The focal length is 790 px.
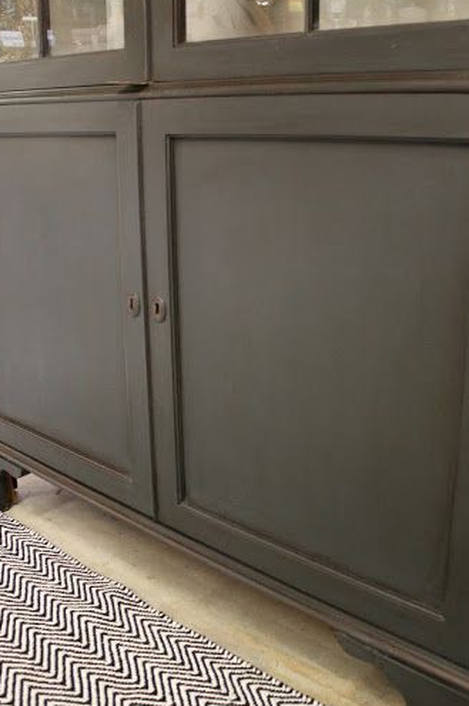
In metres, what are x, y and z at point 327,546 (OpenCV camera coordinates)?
(0.15, 0.31, 1.27)

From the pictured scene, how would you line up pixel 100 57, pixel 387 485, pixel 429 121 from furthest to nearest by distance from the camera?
1. pixel 100 57
2. pixel 387 485
3. pixel 429 121

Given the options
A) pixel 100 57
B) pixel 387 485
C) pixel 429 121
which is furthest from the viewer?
pixel 100 57

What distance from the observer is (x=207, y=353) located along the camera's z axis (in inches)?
53.6

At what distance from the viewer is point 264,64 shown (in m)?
1.15

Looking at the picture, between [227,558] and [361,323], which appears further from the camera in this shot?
[227,558]

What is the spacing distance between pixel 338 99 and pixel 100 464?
92 centimetres

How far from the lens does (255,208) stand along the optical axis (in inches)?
47.9

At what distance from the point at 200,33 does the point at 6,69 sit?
530 mm

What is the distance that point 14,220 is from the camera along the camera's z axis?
1.68 m

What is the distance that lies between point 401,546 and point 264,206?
546mm

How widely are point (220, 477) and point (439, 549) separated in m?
0.42

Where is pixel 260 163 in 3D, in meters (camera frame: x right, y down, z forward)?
(0.04, -0.29, 1.19)

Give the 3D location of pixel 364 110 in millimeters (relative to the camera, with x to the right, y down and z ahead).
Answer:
(172, -321, 1040)

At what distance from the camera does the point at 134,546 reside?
177 cm

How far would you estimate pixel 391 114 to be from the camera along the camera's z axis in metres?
1.01

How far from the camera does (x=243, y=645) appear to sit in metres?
1.47

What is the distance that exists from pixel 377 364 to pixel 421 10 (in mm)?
479

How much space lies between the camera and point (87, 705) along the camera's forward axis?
1.32m

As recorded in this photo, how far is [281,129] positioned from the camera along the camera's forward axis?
114 centimetres

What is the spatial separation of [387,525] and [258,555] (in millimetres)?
282

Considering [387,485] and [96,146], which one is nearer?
[387,485]

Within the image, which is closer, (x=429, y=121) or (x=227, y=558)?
(x=429, y=121)
